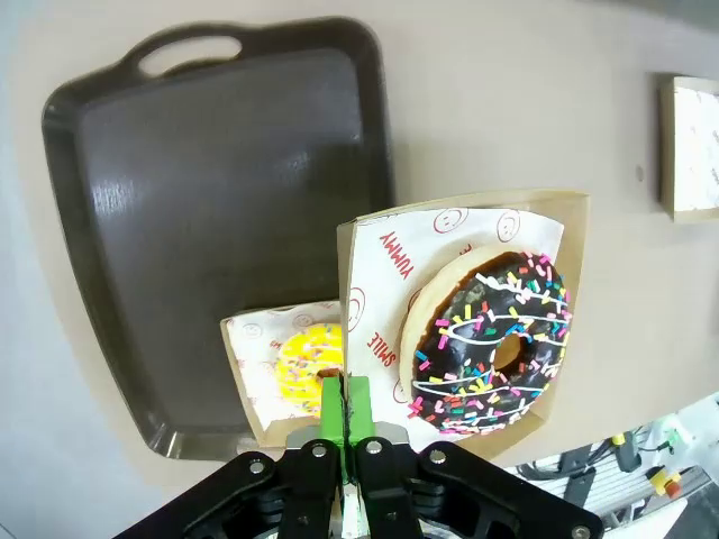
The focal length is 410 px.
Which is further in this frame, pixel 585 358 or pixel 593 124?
pixel 585 358

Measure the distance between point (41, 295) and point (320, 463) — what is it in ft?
1.317

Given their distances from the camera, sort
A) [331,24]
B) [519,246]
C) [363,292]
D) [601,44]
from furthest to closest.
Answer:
[601,44] > [331,24] > [519,246] > [363,292]

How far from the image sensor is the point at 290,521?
75 mm

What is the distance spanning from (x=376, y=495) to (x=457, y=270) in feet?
0.274

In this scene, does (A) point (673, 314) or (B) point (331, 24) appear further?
(A) point (673, 314)

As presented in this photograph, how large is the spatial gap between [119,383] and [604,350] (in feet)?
1.696

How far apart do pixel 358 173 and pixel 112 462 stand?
0.555m

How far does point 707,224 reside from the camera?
13.58 inches

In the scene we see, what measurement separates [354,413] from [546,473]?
0.747 meters

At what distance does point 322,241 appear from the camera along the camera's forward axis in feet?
1.077

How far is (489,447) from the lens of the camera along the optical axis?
187mm

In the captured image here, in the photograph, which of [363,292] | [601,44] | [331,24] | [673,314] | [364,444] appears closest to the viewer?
[364,444]

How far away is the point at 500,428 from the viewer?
186 millimetres

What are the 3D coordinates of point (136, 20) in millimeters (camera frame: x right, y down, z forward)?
(-182, -208, 252)

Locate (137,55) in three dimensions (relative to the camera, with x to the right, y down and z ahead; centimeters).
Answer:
(-16.5, -16.4, 24.2)

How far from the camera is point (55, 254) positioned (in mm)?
318

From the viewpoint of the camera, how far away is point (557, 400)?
41.5cm

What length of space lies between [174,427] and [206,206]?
0.826 ft

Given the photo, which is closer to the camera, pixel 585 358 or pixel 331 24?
pixel 331 24

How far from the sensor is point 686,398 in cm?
44.6

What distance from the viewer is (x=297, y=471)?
93mm

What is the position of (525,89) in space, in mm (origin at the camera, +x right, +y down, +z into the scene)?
(138, -153, 292)
